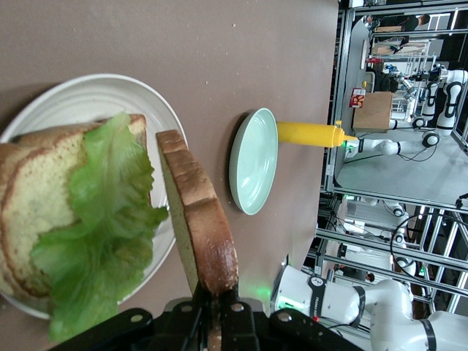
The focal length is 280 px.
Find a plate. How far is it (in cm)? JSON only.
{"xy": [254, 153], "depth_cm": 55.8}
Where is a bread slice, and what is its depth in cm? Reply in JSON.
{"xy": [203, 238], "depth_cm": 12.0}
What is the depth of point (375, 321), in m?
0.873
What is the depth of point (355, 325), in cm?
90.6
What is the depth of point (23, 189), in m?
0.154
